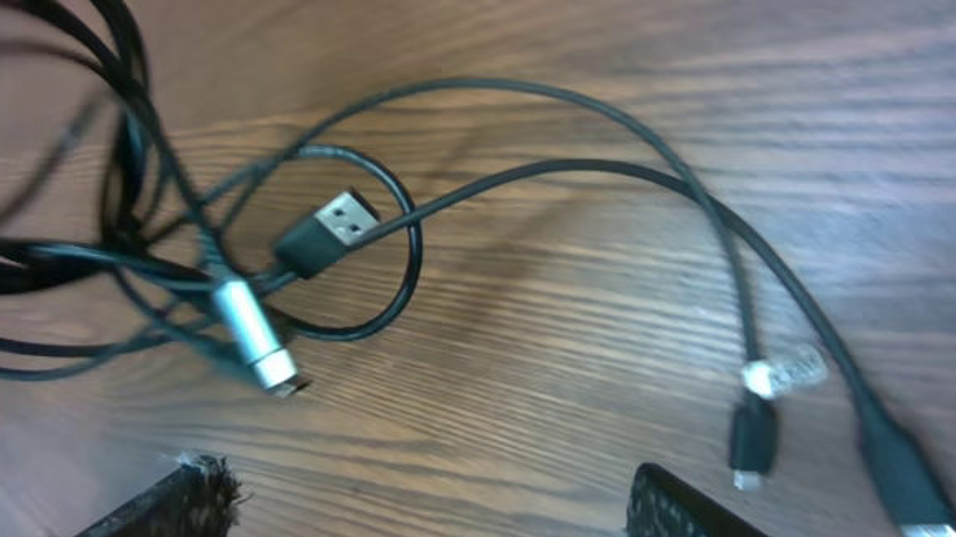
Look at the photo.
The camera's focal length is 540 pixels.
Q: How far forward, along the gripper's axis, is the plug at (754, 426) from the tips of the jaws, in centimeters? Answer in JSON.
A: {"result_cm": 6.7}
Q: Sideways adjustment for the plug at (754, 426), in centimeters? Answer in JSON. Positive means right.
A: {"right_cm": 10.2}
